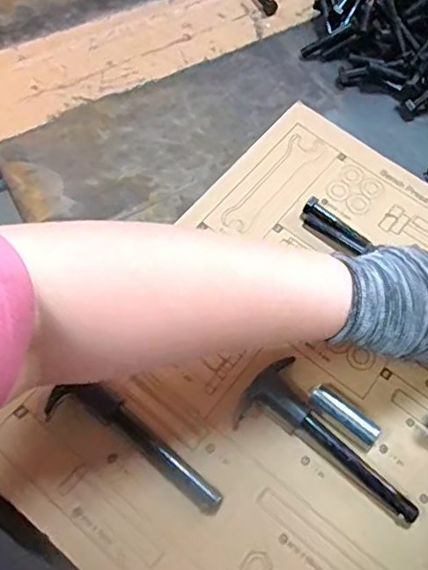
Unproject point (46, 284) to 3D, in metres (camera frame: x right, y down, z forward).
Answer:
(-0.074, -0.001, 0.258)

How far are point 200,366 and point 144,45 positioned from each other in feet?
1.103

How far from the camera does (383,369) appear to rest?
1.320 feet

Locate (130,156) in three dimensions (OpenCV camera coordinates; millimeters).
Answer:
(-73, -114, 497)

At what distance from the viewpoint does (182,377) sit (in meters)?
0.400

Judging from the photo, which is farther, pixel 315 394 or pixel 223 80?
pixel 223 80

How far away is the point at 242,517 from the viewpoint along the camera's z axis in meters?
0.365

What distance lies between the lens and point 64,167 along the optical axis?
48.6 cm

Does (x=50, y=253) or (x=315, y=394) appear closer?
(x=50, y=253)

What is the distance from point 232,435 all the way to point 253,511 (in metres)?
0.048

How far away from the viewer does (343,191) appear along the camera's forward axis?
0.466 meters

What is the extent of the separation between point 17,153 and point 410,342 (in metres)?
0.367

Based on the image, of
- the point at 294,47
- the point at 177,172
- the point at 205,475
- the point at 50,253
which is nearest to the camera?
the point at 50,253

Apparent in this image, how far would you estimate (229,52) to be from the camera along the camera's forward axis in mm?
549

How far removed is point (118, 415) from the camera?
386 millimetres

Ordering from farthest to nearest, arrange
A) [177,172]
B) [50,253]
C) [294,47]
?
[294,47], [177,172], [50,253]

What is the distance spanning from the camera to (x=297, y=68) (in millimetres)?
535

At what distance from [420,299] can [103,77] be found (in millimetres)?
372

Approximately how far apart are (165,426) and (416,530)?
0.172 meters

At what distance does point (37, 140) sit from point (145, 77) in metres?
0.119

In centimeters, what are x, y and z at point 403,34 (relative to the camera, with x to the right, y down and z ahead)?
(18.0, -23.8, 50.8)

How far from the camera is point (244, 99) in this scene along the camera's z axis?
1.698 ft

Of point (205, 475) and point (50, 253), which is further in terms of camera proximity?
point (205, 475)
